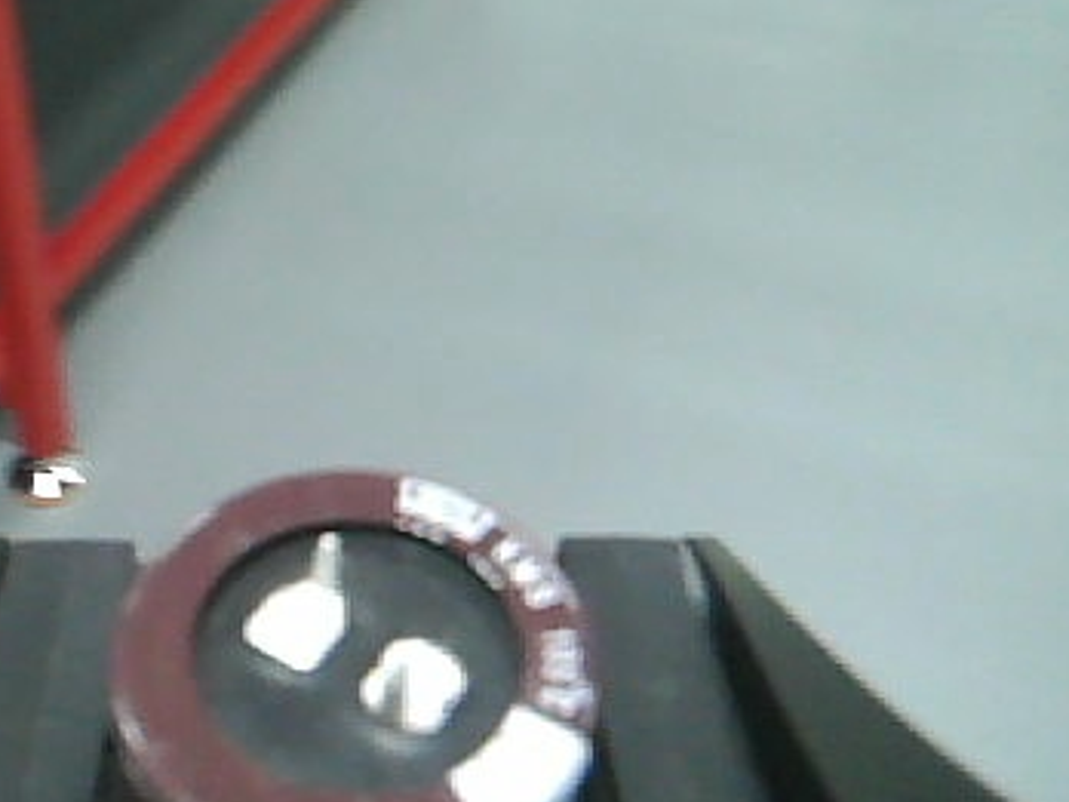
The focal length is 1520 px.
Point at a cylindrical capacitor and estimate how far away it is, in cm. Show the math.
Position in the image: (354, 699)
Edges: (121, 748), (588, 748)
Apparent span = 588 - 121 = 467 px
True span ≈ 3.0 cm
Distance from the camera = focal length × true span / apparent span = 1520 × 3.0 / 467 = 9.8 cm
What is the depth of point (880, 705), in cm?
10.6
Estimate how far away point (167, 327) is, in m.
1.789
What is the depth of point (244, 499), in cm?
11.2
